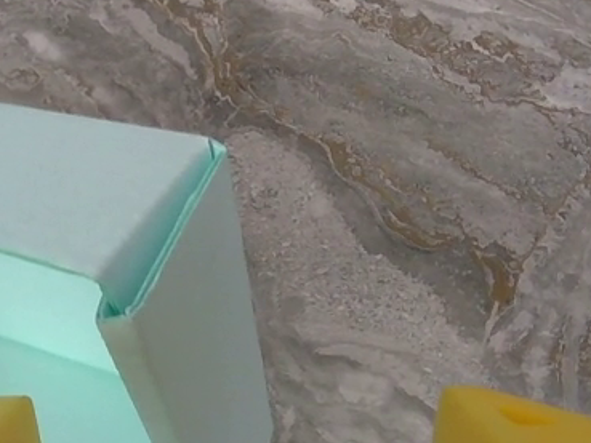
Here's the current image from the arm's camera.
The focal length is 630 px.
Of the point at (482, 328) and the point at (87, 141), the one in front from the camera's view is the point at (87, 141).
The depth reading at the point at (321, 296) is 0.316 meters.
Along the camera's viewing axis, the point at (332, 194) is 0.335 meters out.
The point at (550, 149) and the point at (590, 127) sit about 0.027 meters from each other.
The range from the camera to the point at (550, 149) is 0.345 meters.
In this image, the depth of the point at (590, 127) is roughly 0.350 meters.
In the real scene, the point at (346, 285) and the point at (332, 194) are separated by 0.050 meters, point to point.
